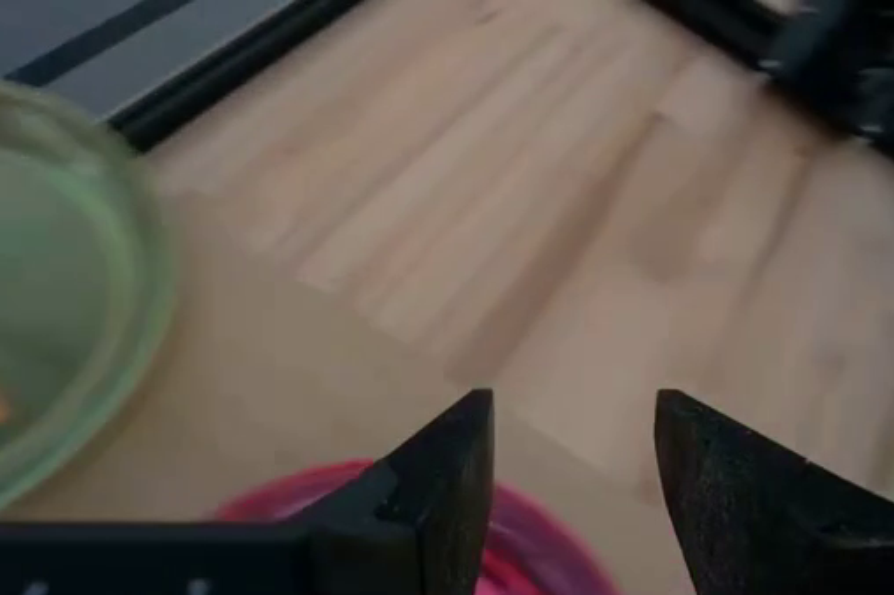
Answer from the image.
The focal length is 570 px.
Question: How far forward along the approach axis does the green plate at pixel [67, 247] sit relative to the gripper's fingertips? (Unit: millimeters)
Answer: About 87 millimeters along the axis.

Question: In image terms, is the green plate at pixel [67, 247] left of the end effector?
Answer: yep

